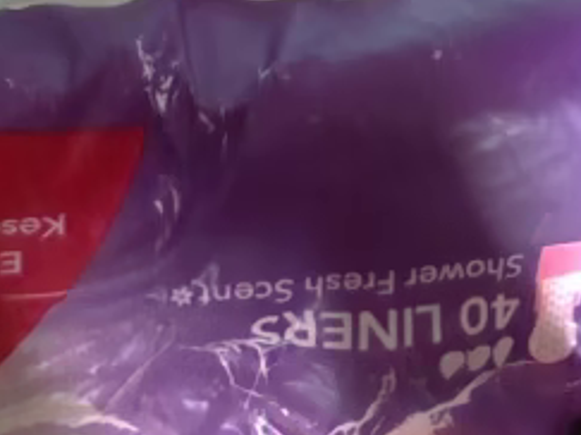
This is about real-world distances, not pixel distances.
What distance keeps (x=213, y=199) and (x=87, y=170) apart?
0.012 metres

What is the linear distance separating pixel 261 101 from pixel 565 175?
0.031 metres

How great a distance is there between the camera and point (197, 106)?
0.072 metres

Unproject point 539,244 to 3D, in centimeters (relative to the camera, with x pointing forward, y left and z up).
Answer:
(8.1, -2.5, -0.3)

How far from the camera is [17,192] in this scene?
7.3 cm

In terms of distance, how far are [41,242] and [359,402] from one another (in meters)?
0.037

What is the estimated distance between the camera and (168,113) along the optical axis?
0.072 meters

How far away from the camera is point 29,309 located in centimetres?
7.8

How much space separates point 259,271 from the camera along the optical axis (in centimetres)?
7.7

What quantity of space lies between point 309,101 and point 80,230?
0.084ft

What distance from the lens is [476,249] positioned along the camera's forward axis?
8.0 centimetres

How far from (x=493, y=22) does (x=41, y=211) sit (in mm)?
48

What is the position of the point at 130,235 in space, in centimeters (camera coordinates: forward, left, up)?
(7.5, 1.6, -0.2)

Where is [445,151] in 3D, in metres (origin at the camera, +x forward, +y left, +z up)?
(0.075, -0.015, 0.006)

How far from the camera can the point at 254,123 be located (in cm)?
7.2

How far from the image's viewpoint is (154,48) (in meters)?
0.072

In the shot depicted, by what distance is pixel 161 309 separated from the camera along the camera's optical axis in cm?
7.8
